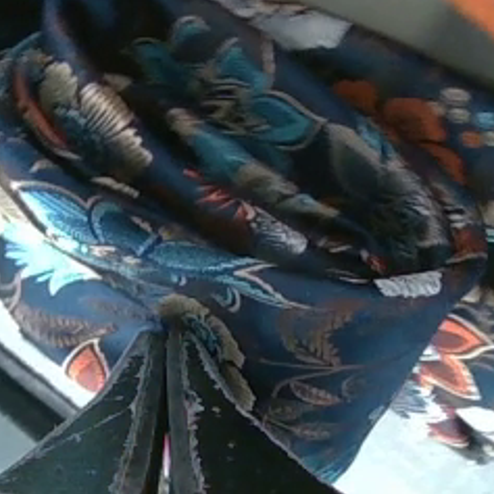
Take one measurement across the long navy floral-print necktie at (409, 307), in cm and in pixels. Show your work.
True span ~ 6.3 cm
Opposite edges: (353, 457), (491, 95)
Span in the image = sqrt((491 - 353)**2 + (457 - 95)**2) = 387 px
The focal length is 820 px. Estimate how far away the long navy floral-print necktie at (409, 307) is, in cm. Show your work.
Depth = focal length * true span / span in the image = 820 * 6.3 / 387 = 13.3 cm
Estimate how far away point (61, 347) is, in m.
0.14
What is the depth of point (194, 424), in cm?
9.7
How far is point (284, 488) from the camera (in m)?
0.08
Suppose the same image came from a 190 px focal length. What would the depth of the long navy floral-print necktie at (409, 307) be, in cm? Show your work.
Depth = focal length * true span / span in the image = 190 * 6.3 / 387 = 3.1 cm
